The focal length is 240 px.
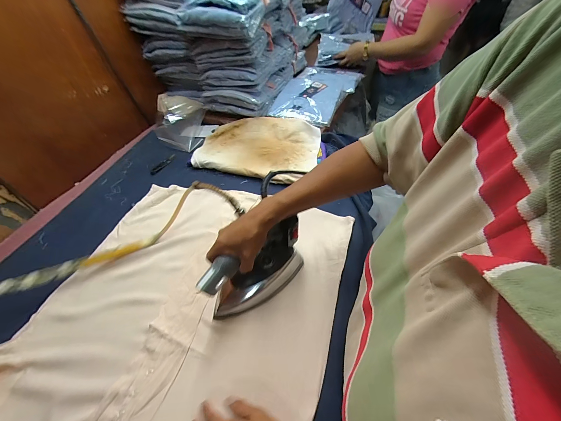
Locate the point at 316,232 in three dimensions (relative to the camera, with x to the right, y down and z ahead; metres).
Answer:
(0.080, 0.049, 0.525)

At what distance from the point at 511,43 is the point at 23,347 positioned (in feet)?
2.43

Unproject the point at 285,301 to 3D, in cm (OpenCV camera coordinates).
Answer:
(0.9, 16.5, 43.5)

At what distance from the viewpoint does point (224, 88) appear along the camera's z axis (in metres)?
0.79

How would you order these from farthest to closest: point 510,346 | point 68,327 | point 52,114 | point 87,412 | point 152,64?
point 152,64 > point 52,114 > point 68,327 > point 87,412 > point 510,346

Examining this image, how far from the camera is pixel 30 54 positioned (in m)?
0.57

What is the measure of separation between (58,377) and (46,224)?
0.40 metres

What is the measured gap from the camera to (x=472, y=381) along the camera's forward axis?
0.430 feet

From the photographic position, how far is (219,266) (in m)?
0.35

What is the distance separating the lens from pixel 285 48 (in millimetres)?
899

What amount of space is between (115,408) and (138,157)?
0.66m

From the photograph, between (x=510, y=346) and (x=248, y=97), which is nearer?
(x=510, y=346)

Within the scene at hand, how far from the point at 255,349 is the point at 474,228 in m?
0.35

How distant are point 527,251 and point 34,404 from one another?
0.61m

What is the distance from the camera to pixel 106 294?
0.46m

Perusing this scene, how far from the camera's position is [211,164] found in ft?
2.27

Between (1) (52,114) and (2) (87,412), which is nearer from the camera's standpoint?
(2) (87,412)

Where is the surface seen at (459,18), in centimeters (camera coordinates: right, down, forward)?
(68.1, -73.2, 90.9)

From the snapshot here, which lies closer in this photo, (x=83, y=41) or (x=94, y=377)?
(x=94, y=377)

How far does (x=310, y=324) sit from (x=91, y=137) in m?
0.83

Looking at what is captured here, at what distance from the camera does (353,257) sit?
0.52m

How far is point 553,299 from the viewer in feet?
0.33

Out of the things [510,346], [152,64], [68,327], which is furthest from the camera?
[152,64]
